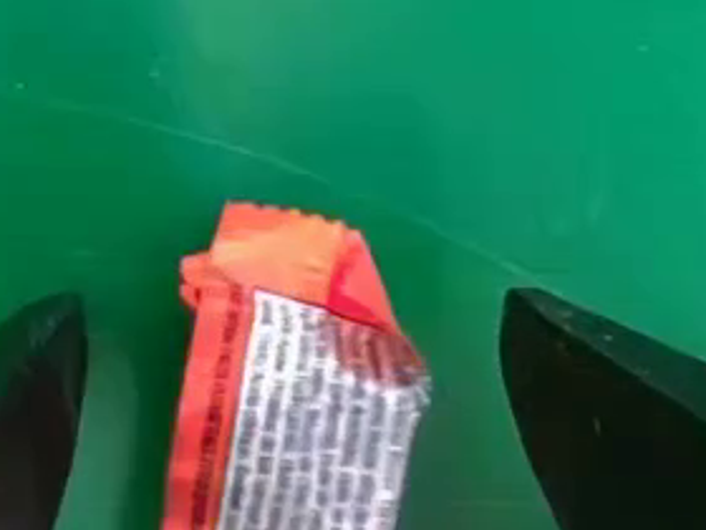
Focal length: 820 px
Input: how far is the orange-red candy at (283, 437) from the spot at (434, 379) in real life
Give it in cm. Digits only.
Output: 3.8
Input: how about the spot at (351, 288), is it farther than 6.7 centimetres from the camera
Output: Yes.
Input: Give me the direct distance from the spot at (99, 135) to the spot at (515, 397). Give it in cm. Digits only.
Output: 6.2
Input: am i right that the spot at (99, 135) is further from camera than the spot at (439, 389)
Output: No.
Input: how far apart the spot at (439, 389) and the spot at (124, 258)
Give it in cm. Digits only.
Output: 5.3
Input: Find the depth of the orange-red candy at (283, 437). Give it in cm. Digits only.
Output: 9.7
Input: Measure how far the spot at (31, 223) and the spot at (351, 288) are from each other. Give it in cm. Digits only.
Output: 4.2
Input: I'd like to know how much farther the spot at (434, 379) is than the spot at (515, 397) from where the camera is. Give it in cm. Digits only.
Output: 2.2
